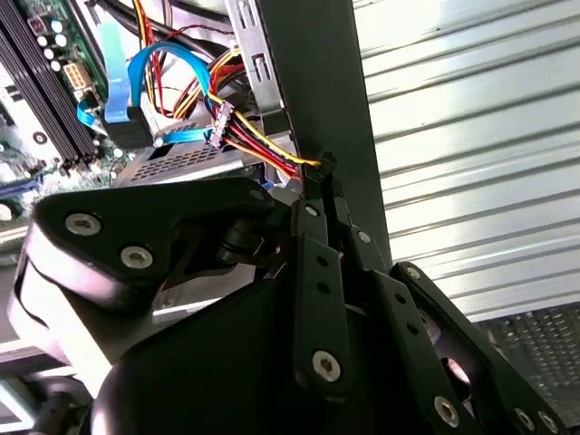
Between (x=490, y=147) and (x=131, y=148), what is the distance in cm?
34.3

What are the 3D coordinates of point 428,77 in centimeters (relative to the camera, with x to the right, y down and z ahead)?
(12.5, -12.4, 31.8)

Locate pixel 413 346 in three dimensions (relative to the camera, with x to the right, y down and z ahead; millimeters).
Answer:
(28, 29, 80)

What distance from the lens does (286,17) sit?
140 millimetres

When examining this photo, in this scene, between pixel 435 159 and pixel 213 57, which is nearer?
pixel 213 57

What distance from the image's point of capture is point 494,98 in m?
0.329

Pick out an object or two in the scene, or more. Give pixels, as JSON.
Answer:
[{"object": "red-and-yellow wires", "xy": [263, 144]}]

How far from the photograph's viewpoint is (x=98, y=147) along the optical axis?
1.061 feet

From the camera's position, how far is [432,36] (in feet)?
0.986

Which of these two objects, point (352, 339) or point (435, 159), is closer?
point (352, 339)

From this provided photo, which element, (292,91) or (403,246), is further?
(403,246)

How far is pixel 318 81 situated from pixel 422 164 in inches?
9.61

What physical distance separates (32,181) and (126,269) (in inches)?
13.93

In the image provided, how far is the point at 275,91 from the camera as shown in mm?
159

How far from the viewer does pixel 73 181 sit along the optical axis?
34.4 cm

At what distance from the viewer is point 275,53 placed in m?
0.147

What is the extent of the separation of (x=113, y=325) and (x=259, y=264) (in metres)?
0.051

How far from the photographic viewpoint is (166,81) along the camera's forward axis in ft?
1.002
